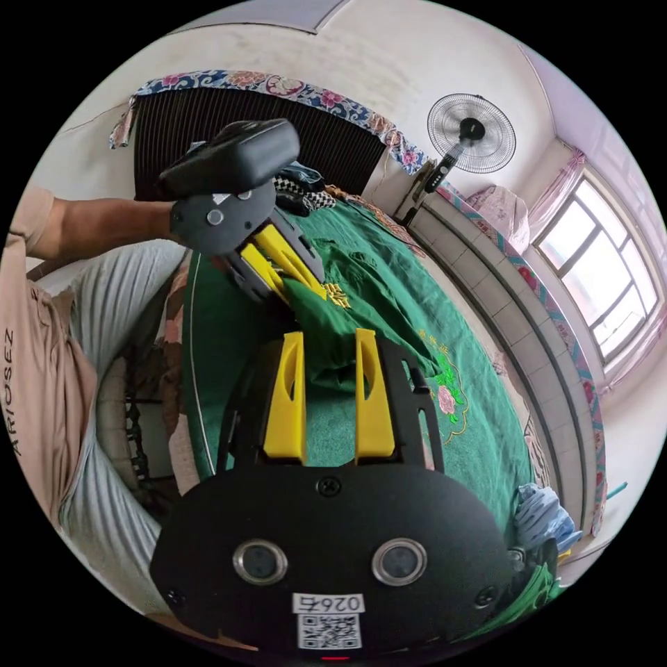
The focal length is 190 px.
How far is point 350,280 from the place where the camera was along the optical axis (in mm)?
496

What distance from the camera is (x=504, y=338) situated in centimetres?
122.4

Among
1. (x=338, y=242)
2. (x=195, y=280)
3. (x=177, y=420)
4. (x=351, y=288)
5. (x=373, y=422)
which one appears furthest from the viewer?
(x=338, y=242)

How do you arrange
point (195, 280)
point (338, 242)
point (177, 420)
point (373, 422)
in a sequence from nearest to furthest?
point (373, 422)
point (177, 420)
point (195, 280)
point (338, 242)

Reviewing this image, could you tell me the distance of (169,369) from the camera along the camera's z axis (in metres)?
0.272

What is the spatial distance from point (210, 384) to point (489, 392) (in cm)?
81.0

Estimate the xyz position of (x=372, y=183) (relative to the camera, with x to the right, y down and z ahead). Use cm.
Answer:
(29.4, -126.1, 127.8)

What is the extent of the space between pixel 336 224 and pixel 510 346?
5.128ft

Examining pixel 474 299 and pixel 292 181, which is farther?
pixel 474 299

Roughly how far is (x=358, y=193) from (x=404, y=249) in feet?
2.658

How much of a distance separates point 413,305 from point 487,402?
438 millimetres

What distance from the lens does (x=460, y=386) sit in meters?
0.515

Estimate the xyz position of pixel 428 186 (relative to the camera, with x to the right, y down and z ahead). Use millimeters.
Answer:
(691, -1138, 1097)

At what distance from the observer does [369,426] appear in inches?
2.66

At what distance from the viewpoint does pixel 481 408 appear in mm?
509

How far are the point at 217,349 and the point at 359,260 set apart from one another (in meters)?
0.452

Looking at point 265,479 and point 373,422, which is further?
point 373,422

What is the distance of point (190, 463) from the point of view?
212 millimetres

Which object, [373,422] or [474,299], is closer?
[373,422]

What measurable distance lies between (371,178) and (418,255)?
0.846 meters

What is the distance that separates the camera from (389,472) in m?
0.048

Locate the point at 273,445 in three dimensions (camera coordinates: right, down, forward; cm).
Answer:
(-2.2, 3.8, 6.1)

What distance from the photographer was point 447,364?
0.539 metres
